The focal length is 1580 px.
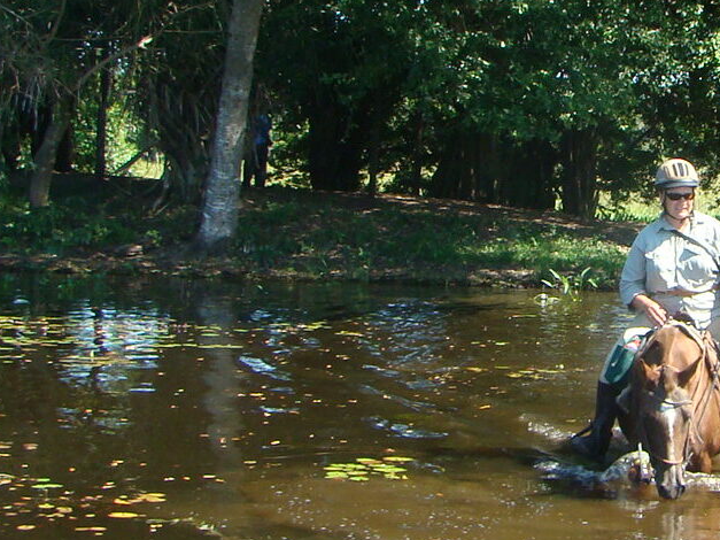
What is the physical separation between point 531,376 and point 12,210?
48.8 feet

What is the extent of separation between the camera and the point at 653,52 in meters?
23.8

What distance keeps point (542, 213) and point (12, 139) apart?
32.0ft

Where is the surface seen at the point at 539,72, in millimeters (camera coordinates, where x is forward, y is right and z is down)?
(22944, 2599, -2876)

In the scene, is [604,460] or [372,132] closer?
[604,460]

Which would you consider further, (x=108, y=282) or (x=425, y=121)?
(x=425, y=121)

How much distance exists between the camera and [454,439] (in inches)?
416

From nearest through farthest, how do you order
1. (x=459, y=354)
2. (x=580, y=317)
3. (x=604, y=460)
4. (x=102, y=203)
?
(x=604, y=460)
(x=459, y=354)
(x=580, y=317)
(x=102, y=203)

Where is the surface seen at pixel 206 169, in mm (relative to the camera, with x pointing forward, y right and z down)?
(27429, -2549, -1708)

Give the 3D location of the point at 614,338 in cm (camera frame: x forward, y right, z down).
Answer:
(1572, 254, 69)

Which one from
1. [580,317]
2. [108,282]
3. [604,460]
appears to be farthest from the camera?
[108,282]

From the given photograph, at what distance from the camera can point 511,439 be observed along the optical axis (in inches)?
415

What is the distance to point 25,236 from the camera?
82.0ft

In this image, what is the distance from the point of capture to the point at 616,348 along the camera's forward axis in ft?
30.9

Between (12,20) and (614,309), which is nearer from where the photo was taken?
(614,309)

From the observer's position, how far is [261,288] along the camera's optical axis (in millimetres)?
21373

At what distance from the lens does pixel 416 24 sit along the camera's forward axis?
78.7 feet

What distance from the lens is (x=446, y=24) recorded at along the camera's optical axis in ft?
80.3

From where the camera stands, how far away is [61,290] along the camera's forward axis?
20.7 meters

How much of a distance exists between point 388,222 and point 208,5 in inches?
179

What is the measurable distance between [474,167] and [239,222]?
23.4 feet

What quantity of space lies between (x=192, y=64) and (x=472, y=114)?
243 inches

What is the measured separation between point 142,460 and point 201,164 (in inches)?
710
